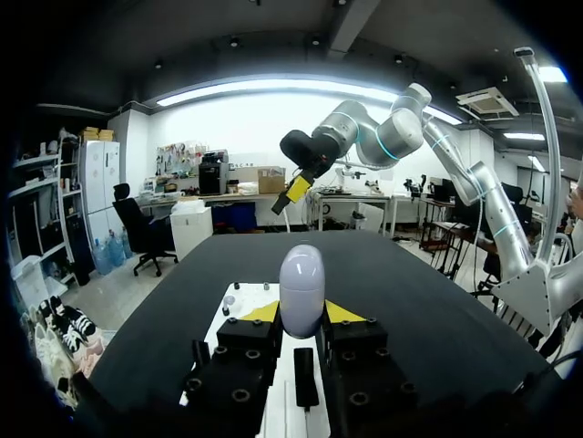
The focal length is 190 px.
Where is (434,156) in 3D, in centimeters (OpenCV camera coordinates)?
(272.9, -154.9, 318.4)

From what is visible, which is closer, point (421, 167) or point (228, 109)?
point (228, 109)

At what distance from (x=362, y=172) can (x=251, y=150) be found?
5.981ft

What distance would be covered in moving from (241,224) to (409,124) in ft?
8.91

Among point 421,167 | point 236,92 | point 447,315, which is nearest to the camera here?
point 447,315

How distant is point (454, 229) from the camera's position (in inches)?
33.06

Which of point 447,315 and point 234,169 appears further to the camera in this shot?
point 234,169

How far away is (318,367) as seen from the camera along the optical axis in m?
0.19

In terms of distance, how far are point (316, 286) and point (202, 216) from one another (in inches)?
87.07

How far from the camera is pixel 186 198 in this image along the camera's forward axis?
7.194ft

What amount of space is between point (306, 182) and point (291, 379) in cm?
27.9

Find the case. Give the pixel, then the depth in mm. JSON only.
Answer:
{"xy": [302, 290], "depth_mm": 96}

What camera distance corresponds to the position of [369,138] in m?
0.41

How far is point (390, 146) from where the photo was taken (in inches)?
14.80

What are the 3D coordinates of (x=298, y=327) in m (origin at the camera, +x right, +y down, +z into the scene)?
(-0.004, 0.054, 0.097)

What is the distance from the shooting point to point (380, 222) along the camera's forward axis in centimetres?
271.4

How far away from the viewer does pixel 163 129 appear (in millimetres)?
2543

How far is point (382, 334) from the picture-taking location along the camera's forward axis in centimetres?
7.0
